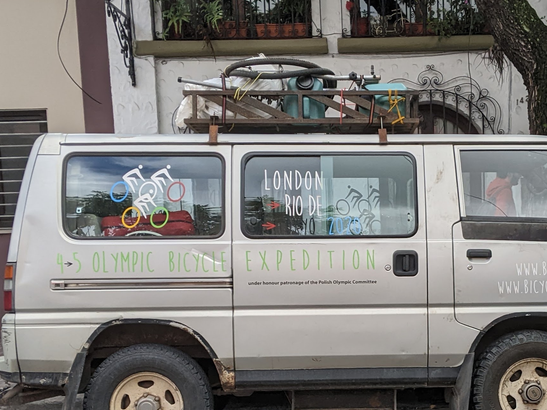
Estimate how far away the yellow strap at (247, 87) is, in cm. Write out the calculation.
Edge pixels: (255, 78), (236, 101)
Physical size ~ 19.5 cm
Apparent size = sqrt((255 - 236)**2 + (101 - 78)**2) = 30 px
Focal length ~ 830 px
Distance from the camera = focal length * physical size / apparent size = 830 * 19.5 / 30 = 539.5 cm
